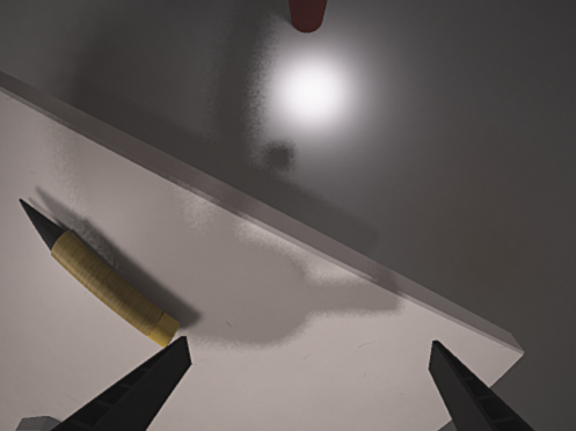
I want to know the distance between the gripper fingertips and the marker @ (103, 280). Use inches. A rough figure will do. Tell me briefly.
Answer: Right now, the marker @ (103, 280) is 5 in from the gripper tips.
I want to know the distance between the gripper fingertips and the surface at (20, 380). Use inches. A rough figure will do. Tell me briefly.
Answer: Right now, the surface at (20, 380) is 14 in from the gripper tips.
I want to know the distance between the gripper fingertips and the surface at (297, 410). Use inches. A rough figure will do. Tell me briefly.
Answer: Right now, the surface at (297, 410) is 5 in from the gripper tips.
